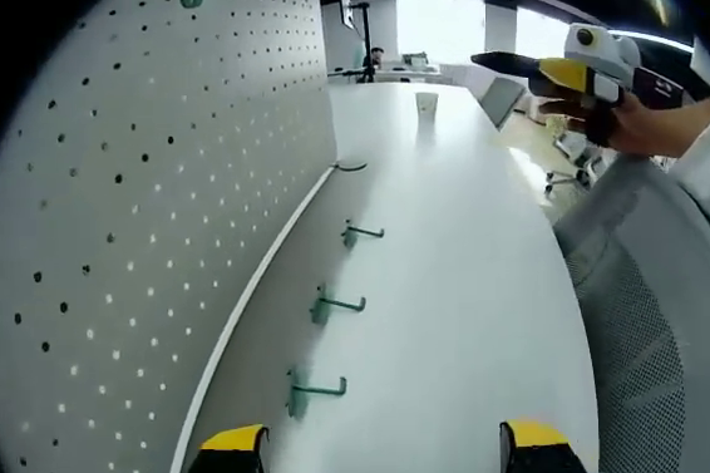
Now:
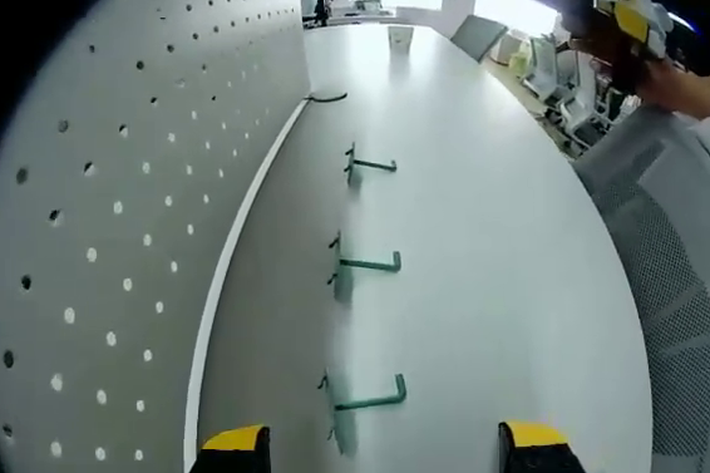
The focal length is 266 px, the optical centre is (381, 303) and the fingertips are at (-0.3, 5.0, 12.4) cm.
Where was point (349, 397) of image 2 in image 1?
[306, 383]
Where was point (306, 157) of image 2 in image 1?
[320, 220]
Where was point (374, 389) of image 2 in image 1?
[325, 383]
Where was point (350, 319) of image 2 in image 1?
[322, 336]
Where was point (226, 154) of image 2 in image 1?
[248, 208]
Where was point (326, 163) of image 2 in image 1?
[333, 228]
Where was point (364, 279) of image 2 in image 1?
[338, 313]
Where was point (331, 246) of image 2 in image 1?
[318, 288]
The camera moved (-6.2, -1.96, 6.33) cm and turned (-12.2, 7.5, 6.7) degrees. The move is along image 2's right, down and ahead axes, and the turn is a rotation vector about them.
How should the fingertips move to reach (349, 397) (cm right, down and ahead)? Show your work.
Match in image 1: (306, 383)
Lens distortion: small
With the camera's turn undone = (306, 383) rotated by (12.2, -7.5, -6.7) degrees = (278, 336)
Parallax in x = 278 - 349 = -71 px
Pixels from centre = 278 - 381 = -103 px
Depth = (focal length * move right - pixels from centre * move ahead) / parallax = (266 * (-6.2) - (-103) * 6.33) / (-71) = (-1649.2 - (-651.99)) / (-71) = -997.21 / (-71) = 14.0 cm
Right of the camera ~ -1.8 cm
Down from the camera ~ 5.2 cm
Offset = (right, down, depth) - fingertips = (-1.8, 5.2, 14.0) - (-0.3, 5.0, 12.4) = (-1.5, 0.2, 1.6) cm
Between the fingers? no
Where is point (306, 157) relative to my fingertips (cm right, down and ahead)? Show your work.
Match in image 1: (320, 220)
Lens distortion: too large to triangulate
Depth ~ 22.1 cm
Right of the camera ~ -7.3 cm
Down from the camera ~ -14.1 cm
Offset = (right, down, depth) - fingertips = (-7.3, -14.1, 22.1) - (-0.3, 5.0, 12.4) = (-7.0, -19.1, 9.7) cm
Between the fingers? no
